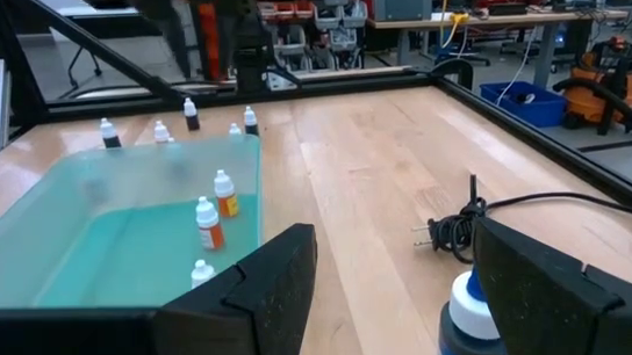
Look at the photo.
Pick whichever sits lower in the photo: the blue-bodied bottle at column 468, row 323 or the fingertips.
the blue-bodied bottle at column 468, row 323
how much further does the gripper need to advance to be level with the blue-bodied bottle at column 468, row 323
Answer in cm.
3.0 centimeters
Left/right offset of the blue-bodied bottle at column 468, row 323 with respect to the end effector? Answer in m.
right 0.035 meters
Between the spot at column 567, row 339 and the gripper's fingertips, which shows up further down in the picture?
the spot at column 567, row 339
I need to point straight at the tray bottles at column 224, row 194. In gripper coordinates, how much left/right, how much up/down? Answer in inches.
left 5.8 inches, then down 4.0 inches
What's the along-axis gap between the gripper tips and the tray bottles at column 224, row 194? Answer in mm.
246 millimeters
